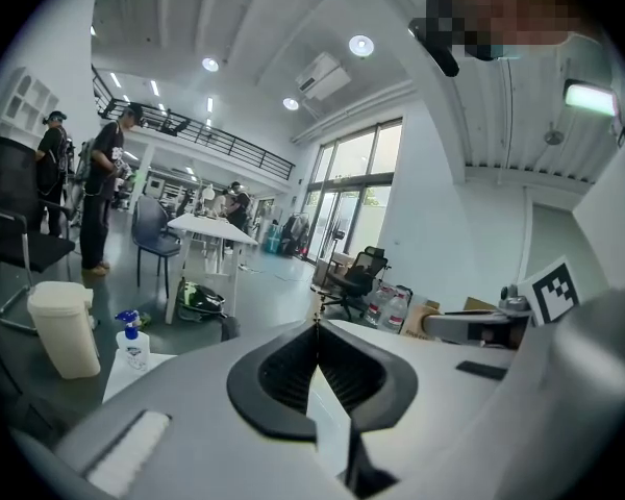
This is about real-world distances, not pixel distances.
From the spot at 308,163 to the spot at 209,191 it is 15.4 ft.
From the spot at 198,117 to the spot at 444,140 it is 25.1 ft.
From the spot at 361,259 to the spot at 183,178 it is 26.0 ft.
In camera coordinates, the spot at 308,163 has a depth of 17.4 ft.
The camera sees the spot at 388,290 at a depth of 6.5 ft.
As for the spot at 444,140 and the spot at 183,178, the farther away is the spot at 183,178.
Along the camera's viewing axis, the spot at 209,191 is 4.8 ft out.
